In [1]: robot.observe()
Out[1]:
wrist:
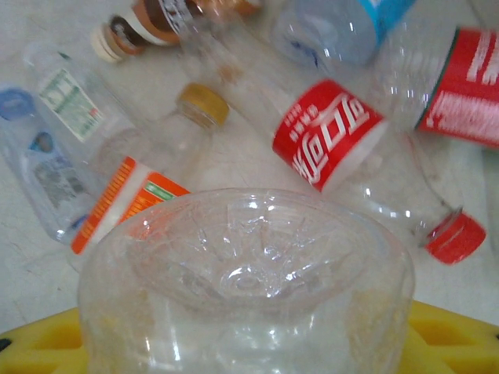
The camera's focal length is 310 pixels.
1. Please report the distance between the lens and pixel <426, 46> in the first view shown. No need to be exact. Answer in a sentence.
Looking through the camera, pixel <426, 46> in the first view shown is about 178 mm away.
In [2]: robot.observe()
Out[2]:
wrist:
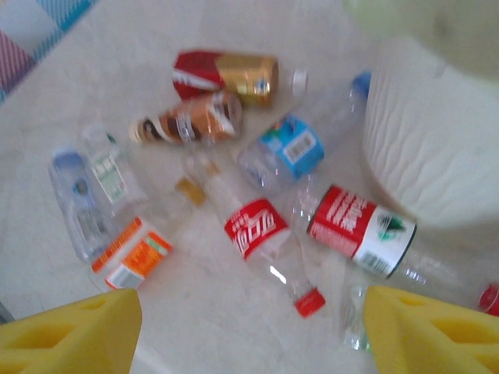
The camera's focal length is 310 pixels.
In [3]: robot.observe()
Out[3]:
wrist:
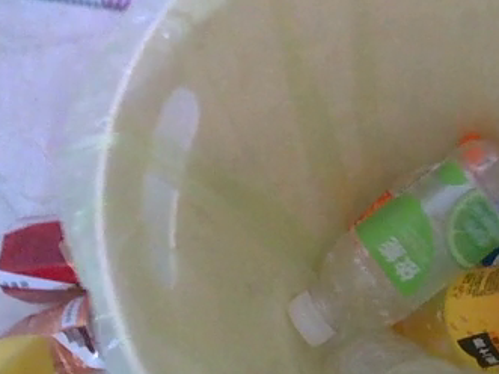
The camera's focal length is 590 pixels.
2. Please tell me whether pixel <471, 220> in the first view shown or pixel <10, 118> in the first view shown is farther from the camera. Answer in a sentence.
Of the two, pixel <471, 220> in the first view shown and pixel <10, 118> in the first view shown, the farther is pixel <10, 118> in the first view shown.
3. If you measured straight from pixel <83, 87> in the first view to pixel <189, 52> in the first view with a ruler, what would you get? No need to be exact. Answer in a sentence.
distance from pixel <83, 87> in the first view to pixel <189, 52> in the first view is roughly 89 mm
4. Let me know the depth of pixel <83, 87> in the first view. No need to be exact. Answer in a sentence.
The distance from the camera to pixel <83, 87> in the first view comes out to 241 mm.
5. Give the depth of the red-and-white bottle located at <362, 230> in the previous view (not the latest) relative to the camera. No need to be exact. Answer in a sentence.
As far as I can tell, the red-and-white bottle located at <362, 230> in the previous view (not the latest) is 295 mm from the camera.
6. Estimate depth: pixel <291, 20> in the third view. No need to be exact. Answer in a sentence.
Pixel <291, 20> in the third view has a depth from the camera of 273 mm.
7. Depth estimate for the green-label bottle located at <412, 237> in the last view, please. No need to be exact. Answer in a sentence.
The camera depth at the green-label bottle located at <412, 237> in the last view is 344 mm.
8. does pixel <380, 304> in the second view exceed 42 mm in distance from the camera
Yes.
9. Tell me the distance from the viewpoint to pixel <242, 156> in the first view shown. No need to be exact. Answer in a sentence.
The distance between the lens and pixel <242, 156> in the first view shown is 256 mm.
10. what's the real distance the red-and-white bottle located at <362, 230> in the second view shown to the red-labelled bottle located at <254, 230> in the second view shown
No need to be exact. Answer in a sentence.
Going straight from the red-and-white bottle located at <362, 230> in the second view shown to the red-labelled bottle located at <254, 230> in the second view shown covers 106 mm.
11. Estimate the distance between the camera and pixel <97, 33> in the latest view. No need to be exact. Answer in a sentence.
Pixel <97, 33> in the latest view appears at a camera distance of 676 mm.
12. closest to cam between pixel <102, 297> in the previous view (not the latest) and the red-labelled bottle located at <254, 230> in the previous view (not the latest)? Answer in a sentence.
Pixel <102, 297> in the previous view (not the latest) and the red-labelled bottle located at <254, 230> in the previous view (not the latest) differ in depth, and the closer of them is pixel <102, 297> in the previous view (not the latest).
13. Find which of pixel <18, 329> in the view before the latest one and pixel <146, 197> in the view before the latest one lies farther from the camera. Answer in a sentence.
In terms of distance to the camera, between pixel <18, 329> in the view before the latest one and pixel <146, 197> in the view before the latest one the larger belongs to pixel <146, 197> in the view before the latest one.
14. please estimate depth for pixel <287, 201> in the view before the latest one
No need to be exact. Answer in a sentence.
The photo places pixel <287, 201> in the view before the latest one at a depth of 345 mm.
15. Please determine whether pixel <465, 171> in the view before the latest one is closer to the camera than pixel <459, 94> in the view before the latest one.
No.
